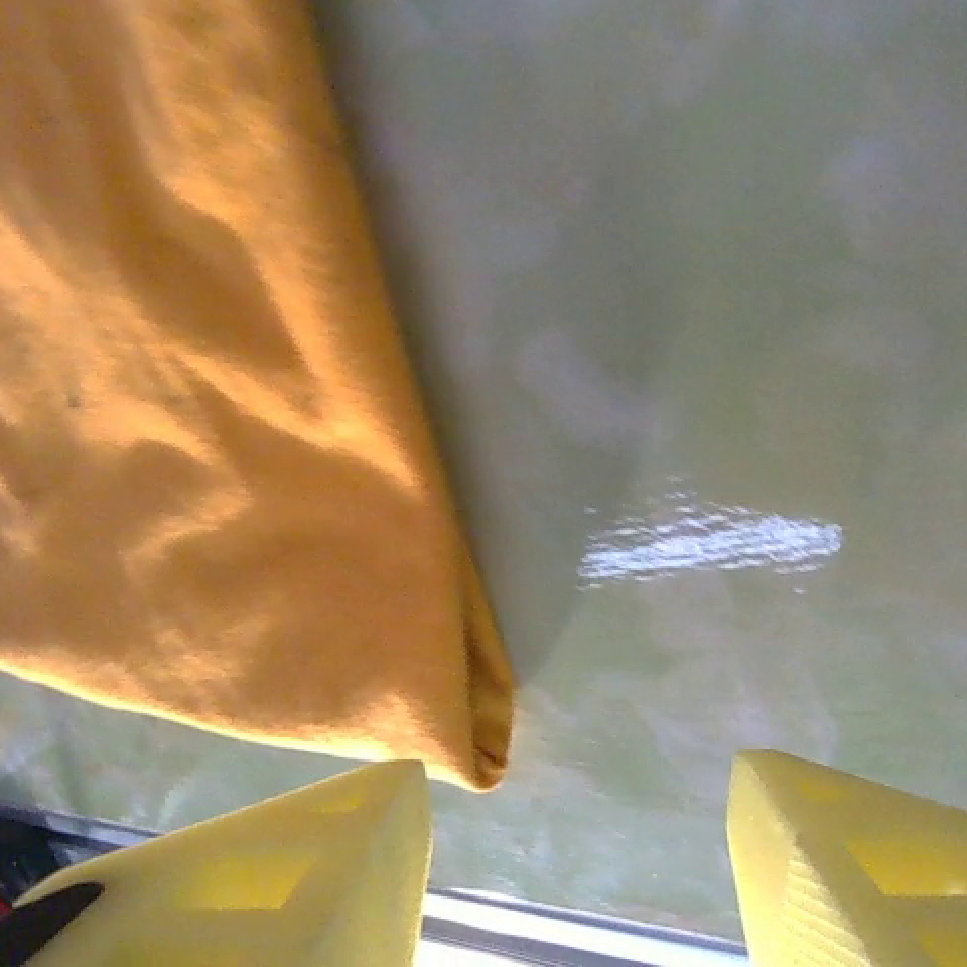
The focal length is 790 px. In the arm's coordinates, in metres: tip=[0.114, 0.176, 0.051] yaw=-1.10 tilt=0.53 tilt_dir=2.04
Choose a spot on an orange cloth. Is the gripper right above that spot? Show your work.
Orange cloth: at (186, 518)
Going straight down, the gripper lands at: (706, 620)
Error right in the image ~ -0.110 m
Error up in the image ~ -0.001 m
Image right, in the arm's axes = (cos(yaw), sin(yaw)) = (cos(-1.10), sin(-1.10)) = (0.454, -0.891)
Image up, in the arm's axes = (-sin(yaw), cos(yaw)) = (0.891, 0.454)
Move = error right * image right + error up * image up = -0.110 * (0.454, -0.891) + (-0.001) * (0.891, 0.454) = (-0.051, 0.098) m
Goal = tip + move = (0.114, 0.176) + (-0.051, 0.098) = (0.063, 0.274) m
Length of the move = sqrt((-0.051)**2 + 0.098**2) = 0.110 m
Lined up (within 0.02 m)? 0.110 >= 0.02, so no
